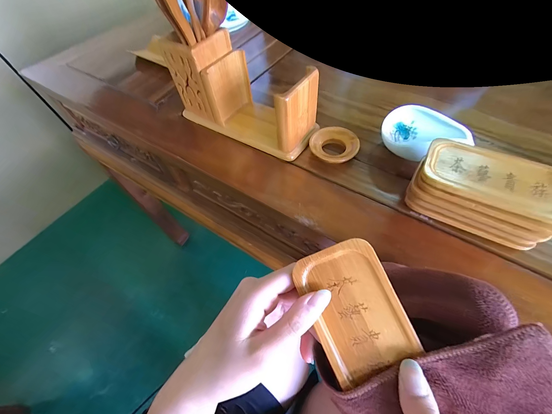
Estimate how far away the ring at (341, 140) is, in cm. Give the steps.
Endpoints: (308, 144), (360, 144)
Real span ≈ 6.3 cm
Span in the image = 360 - 308 = 52 px
Focal length ≈ 240 px
Depth = focal length · real span / span in the image = 240 · 6.3 / 52 = 29.1 cm
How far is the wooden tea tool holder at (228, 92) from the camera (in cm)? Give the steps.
Endpoints: (159, 48), (316, 113)
Real span ≈ 21.5 cm
Span in the image = √((316 - 159)² + (113 - 48)²) = 170 px
Depth = focal length · real span / span in the image = 240 · 21.5 / 170 = 30.4 cm
